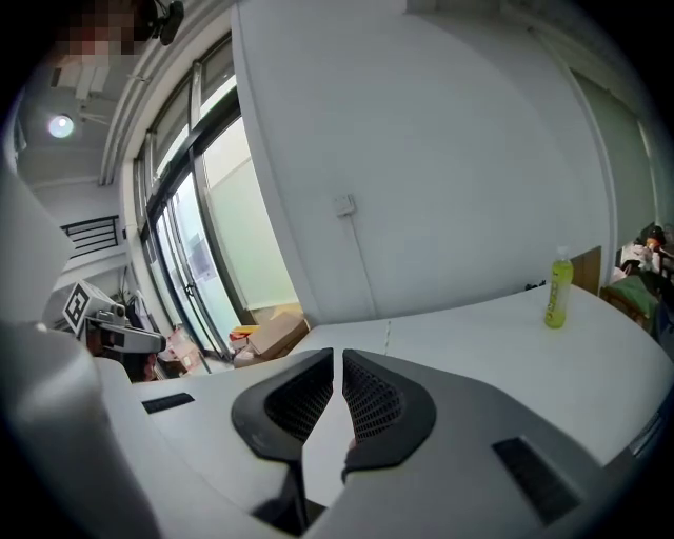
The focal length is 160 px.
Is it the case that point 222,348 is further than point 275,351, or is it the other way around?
point 222,348

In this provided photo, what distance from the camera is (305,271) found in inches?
29.99

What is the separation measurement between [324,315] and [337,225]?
1.489 ft

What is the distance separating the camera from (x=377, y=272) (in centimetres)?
68.1

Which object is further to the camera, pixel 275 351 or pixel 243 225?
pixel 243 225

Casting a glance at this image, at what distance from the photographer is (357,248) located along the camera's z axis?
0.677 metres

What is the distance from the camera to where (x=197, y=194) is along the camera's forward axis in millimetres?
1137

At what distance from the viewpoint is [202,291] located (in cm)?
155.4

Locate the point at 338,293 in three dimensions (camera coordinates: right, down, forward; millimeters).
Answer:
(2, 120, 757)

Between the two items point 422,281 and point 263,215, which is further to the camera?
point 263,215

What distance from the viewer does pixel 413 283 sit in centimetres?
65.4

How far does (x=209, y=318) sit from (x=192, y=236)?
39.89 inches

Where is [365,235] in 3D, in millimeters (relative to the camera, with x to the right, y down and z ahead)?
(116, -138, 651)

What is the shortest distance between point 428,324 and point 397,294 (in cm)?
22.0

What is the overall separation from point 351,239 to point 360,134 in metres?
0.447

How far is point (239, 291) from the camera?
1371 millimetres

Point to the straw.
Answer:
[387, 335]

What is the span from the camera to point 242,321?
1394 millimetres
